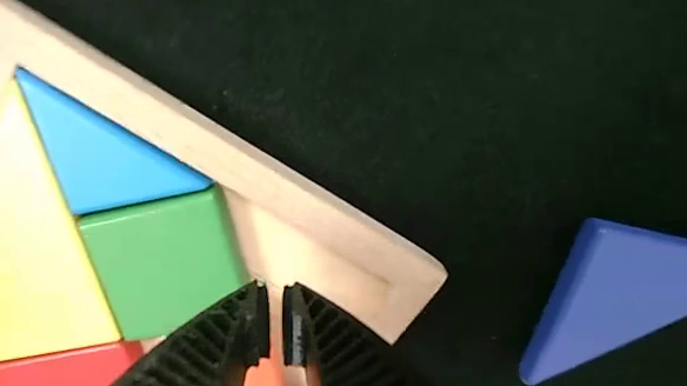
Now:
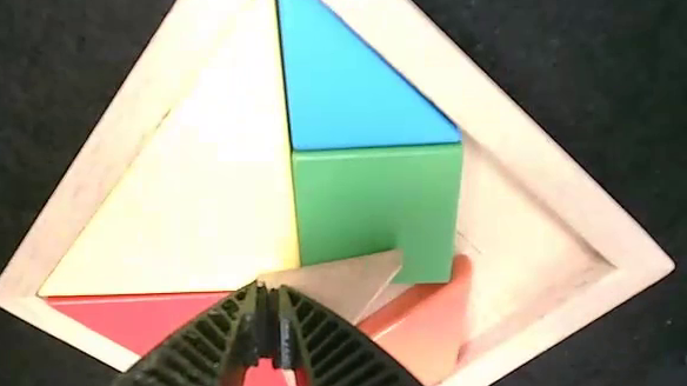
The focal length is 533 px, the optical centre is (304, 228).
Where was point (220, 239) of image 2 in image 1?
[38, 304]
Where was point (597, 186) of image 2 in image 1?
[346, 211]
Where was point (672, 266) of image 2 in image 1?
[445, 275]
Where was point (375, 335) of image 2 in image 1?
hidden
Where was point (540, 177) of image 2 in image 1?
[294, 209]
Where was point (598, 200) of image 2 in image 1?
[353, 224]
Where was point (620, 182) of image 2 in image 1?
[373, 206]
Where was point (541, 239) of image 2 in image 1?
[323, 267]
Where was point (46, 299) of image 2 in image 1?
out of view
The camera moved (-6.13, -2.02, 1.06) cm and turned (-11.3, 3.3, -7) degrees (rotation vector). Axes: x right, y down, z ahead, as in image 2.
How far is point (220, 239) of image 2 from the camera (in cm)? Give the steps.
In image 1: (38, 304)
Lens distortion: small
With the camera's turn undone = (38, 304) rotated by (11.3, -3.3, 7) degrees = (-2, 163)
Parallax in x = -2 - 220 = -222 px
Pixels from centre = -2 - 304 = -306 px
Depth = (focal length * move right - pixels from centre * move ahead) / parallax = (533 * (-6.13) - (-306) * 1.06) / (-222) = (-3267.29 - (-324.36)) / (-222) = -2942.93 / (-222) = 13.3 cm
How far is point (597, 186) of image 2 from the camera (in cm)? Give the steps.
In image 1: (346, 211)
Lens distortion: small
With the camera's turn undone = (346, 211) rotated by (11.3, -3.3, 7) degrees = (324, 108)
Parallax in x = 324 - 597 = -273 px
Pixels from centre = 324 - 304 = 20 px
Depth = (focal length * move right - pixels from centre * move ahead) / parallax = (533 * (-6.13) - 20 * 1.06) / (-273) = (-3267.29 - 21.2) / (-273) = -3288.49 / (-273) = 12.0 cm
